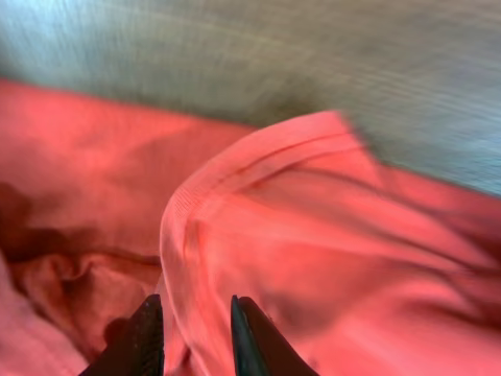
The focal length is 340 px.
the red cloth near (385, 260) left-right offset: 7 cm right.
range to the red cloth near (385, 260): 12 cm.
